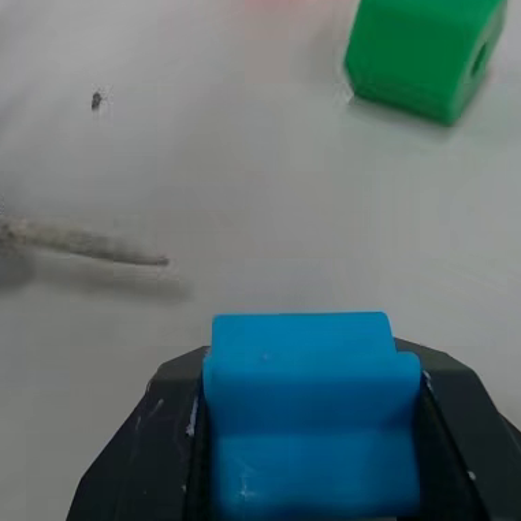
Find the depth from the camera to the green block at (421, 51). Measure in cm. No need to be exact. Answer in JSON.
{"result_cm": 13}
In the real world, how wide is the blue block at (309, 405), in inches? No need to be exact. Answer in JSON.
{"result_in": 1}
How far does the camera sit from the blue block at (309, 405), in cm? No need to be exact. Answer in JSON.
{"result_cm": 7}
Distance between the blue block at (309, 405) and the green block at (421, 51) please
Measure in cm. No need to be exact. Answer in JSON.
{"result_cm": 10}
